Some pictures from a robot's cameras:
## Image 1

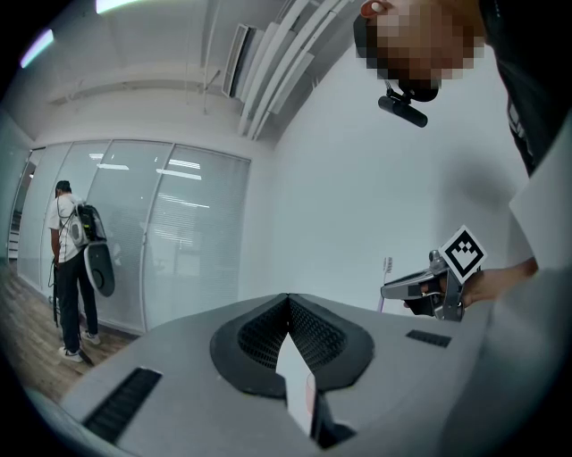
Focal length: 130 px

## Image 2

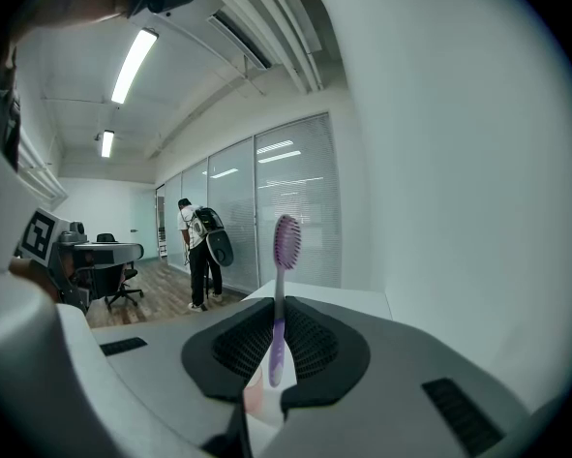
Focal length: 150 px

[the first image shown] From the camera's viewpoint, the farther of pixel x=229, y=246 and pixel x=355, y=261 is pixel x=229, y=246.
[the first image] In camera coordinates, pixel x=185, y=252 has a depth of 4.1ft.
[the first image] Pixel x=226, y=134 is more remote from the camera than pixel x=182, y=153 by 0.9ft.
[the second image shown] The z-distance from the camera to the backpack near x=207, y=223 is 5.3ft.
